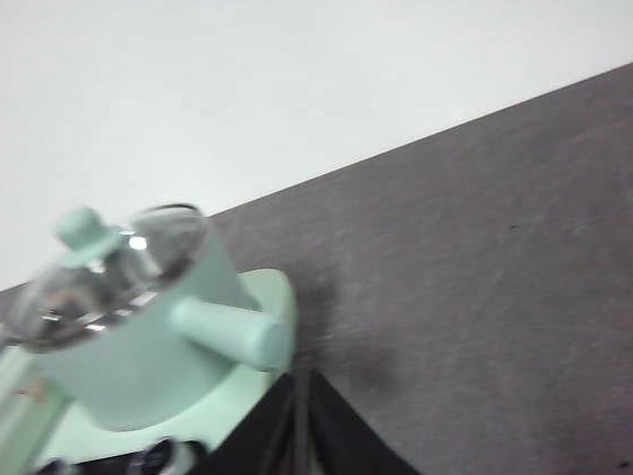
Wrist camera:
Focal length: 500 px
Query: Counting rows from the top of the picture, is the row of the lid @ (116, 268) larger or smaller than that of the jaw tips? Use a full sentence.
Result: The row number is smaller for the lid @ (116, 268).
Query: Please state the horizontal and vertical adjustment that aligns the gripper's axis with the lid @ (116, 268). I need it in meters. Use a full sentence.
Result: To line the gripper up with the lid @ (116, 268) in its own frame, it should move 0.126 meters to the left and 0.054 meters down.
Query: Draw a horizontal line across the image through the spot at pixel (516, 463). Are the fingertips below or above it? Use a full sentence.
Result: The fingertips appear above the spot at pixel (516, 463) in the image.
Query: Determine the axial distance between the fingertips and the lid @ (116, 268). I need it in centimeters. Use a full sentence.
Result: Only counting the approach direction, the lid @ (116, 268) is forward of the fingertip plane by 22.0 centimeters.
